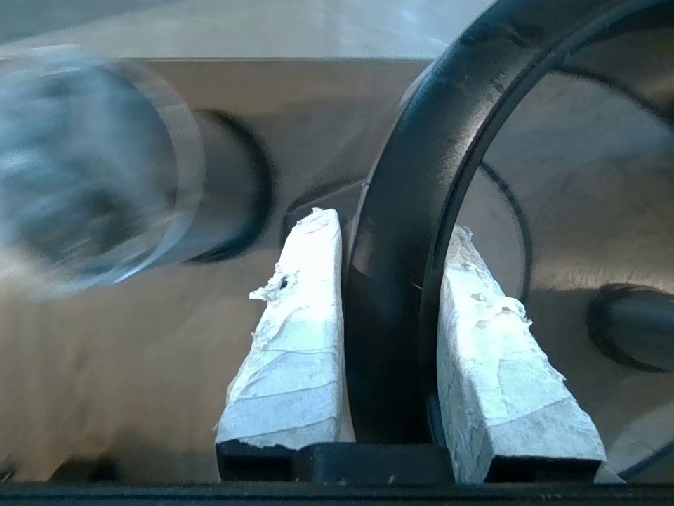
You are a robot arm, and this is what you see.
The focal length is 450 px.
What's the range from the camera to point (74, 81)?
Approx. 38.6 centimetres.
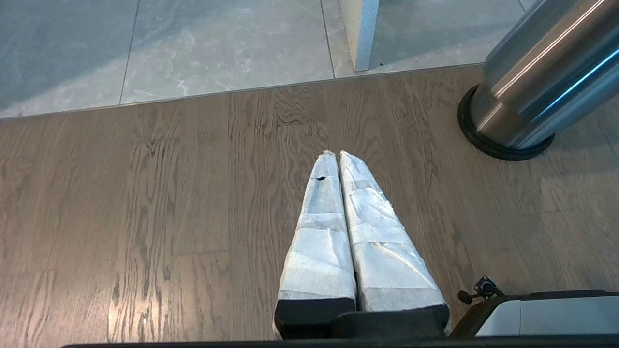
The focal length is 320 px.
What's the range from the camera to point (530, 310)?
Approx. 39.9 centimetres.
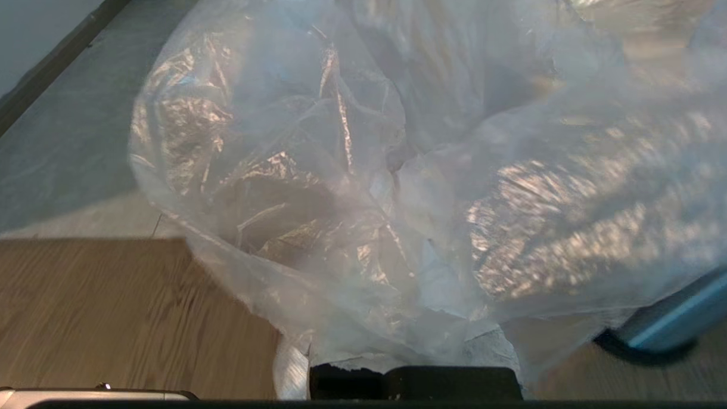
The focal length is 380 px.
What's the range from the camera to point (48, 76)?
Approx. 132.7 centimetres.
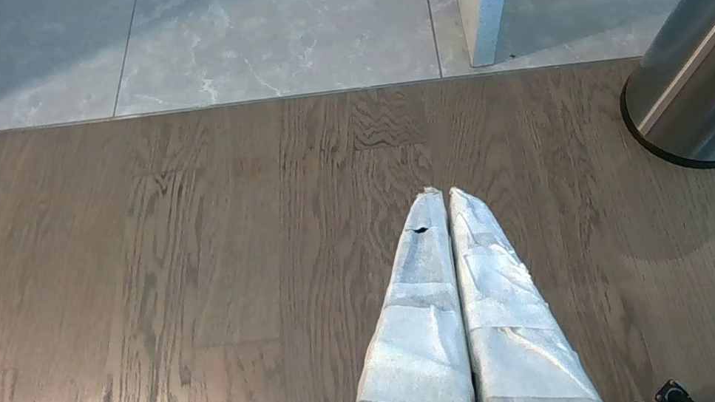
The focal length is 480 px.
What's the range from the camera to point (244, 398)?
Approx. 66.6 centimetres.
